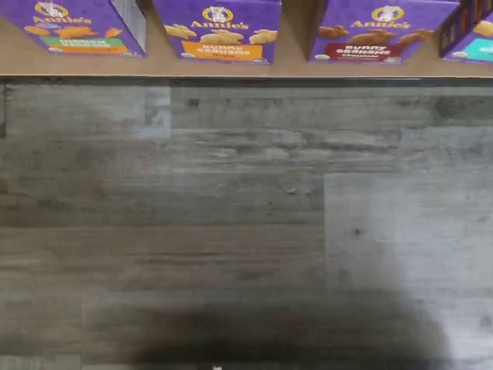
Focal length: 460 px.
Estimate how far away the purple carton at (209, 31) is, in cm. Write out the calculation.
Real size ~ 13.4 cm
Edge pixels: (167, 31), (276, 31)
Size in pixels = 276 - 167 = 109 px
Depth = focal length * real size / size in pixels = 460 * 13.4 / 109 = 56.6 cm
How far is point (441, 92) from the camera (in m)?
0.757
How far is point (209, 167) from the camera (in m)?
0.745
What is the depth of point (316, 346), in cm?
73.3
